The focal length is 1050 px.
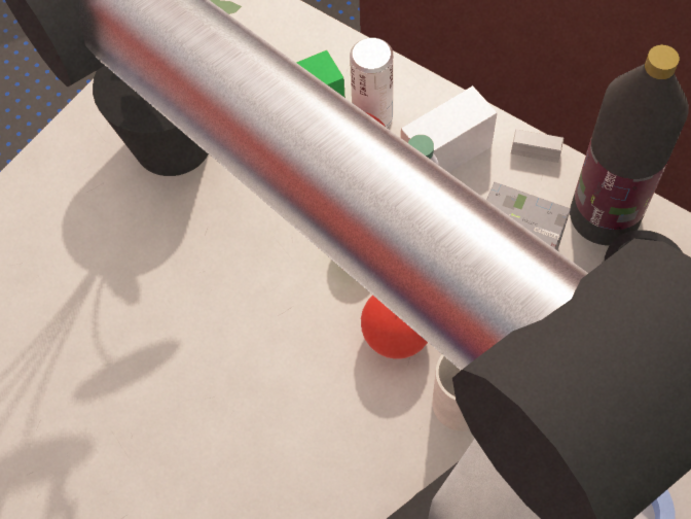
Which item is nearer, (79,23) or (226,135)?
(226,135)

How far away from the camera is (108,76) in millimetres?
1260

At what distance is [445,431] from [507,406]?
2.296 ft

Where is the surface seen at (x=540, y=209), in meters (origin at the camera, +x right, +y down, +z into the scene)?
(0.223, -0.057, 1.197)

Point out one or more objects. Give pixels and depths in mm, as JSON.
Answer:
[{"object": "bottle", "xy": [629, 148], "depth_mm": 1095}, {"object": "block", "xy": [537, 145], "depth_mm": 1316}, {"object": "box", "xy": [457, 129], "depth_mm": 1275}, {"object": "can", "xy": [372, 77], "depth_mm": 1257}]

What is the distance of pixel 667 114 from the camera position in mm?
1059

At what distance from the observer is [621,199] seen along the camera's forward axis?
1.181 meters

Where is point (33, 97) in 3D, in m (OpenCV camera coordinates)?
(-0.690, -0.358, 2.342)

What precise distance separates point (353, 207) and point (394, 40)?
1.533 metres

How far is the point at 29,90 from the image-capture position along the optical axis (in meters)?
2.351

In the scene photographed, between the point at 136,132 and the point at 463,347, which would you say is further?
the point at 136,132

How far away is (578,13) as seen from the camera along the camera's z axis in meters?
1.686

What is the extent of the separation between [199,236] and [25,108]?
3.899 ft

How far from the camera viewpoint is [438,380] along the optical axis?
1.106 meters

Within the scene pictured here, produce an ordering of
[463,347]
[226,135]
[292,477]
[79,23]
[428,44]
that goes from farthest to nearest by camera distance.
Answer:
1. [428,44]
2. [292,477]
3. [79,23]
4. [226,135]
5. [463,347]

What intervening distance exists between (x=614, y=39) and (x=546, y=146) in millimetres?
459

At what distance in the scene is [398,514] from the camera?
994 mm

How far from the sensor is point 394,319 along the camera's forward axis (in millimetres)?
1162
